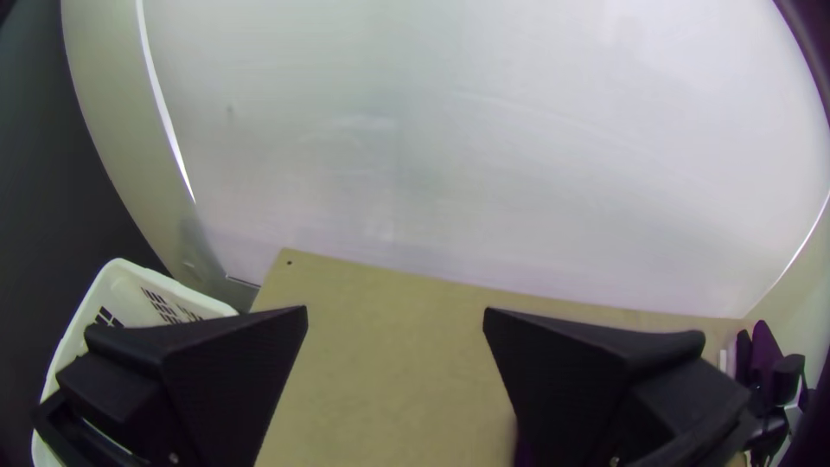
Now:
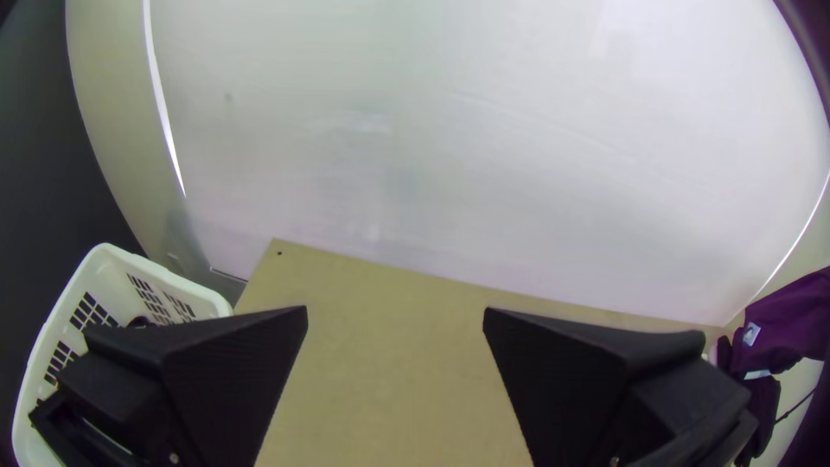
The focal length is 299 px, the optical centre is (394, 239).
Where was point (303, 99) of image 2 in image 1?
[304, 106]
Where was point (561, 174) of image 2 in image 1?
[572, 170]
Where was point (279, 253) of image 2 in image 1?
[289, 263]
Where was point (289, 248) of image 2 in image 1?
[298, 257]
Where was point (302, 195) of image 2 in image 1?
[310, 201]
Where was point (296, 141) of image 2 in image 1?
[300, 148]
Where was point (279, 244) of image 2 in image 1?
[289, 253]
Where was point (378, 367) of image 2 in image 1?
[386, 376]
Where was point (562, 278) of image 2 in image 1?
[577, 276]
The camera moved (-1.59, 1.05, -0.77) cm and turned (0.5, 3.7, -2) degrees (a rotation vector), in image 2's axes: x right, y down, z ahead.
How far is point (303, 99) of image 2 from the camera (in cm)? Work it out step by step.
In image 1: (304, 106)
Lens distortion: too large to triangulate
Depth by eye: about 40.9 cm
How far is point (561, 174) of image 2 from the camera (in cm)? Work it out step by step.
In image 1: (572, 170)
Lens distortion: too large to triangulate
Depth by eye: about 40.5 cm
